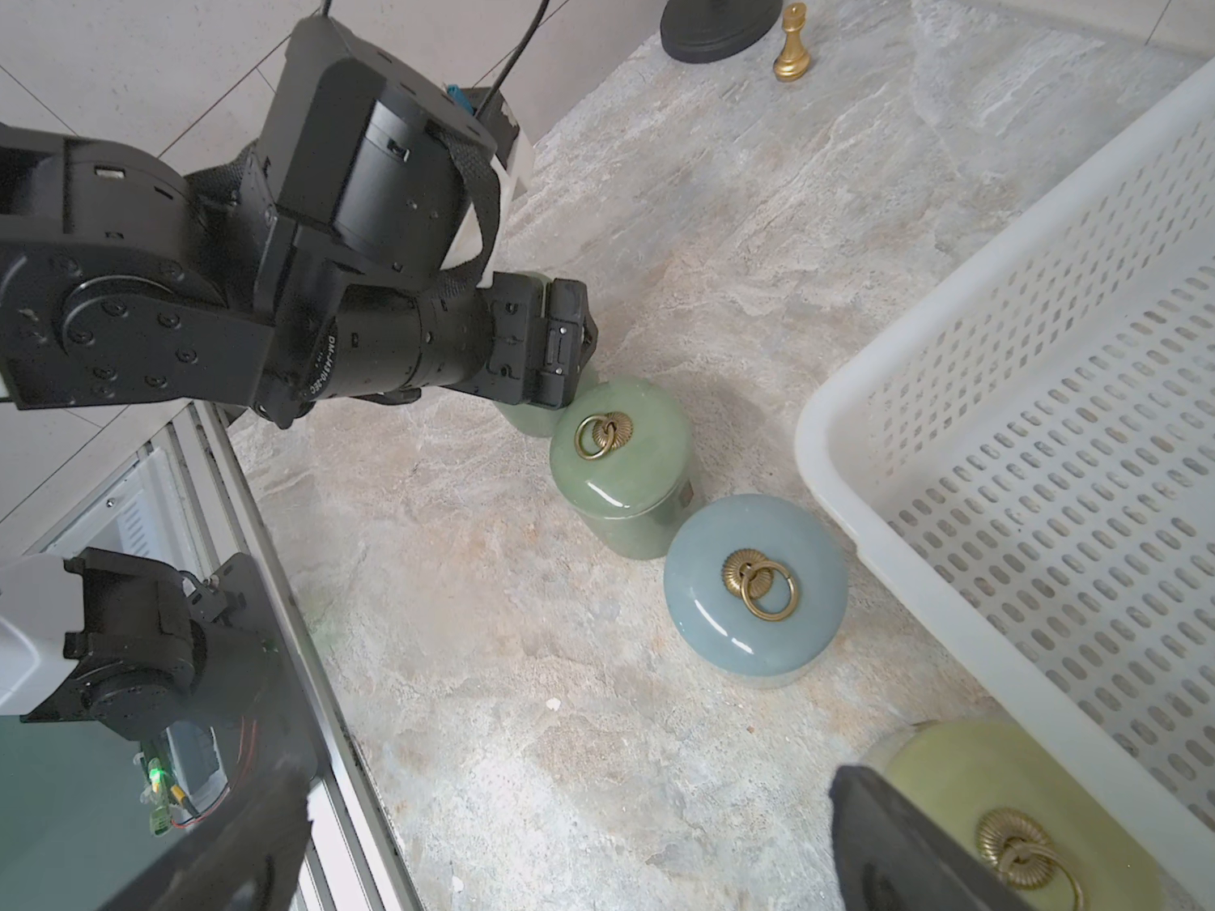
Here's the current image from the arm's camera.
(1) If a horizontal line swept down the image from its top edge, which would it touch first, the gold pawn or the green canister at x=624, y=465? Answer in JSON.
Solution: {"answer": "the gold pawn"}
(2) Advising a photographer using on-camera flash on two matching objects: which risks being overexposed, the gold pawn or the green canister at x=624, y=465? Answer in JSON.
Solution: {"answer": "the green canister"}
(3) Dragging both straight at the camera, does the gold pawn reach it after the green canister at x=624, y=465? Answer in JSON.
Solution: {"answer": "yes"}
